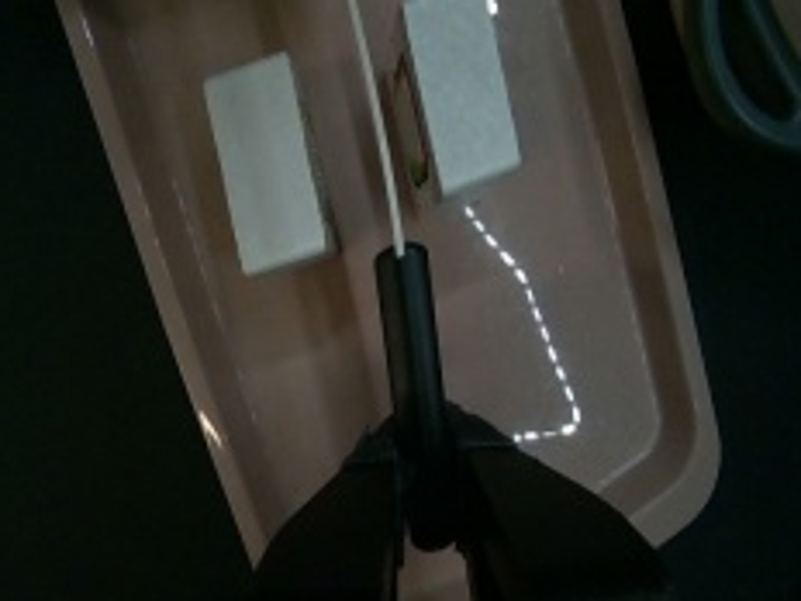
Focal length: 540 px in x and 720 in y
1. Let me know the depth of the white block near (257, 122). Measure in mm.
122 mm
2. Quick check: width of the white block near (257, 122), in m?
0.020 m
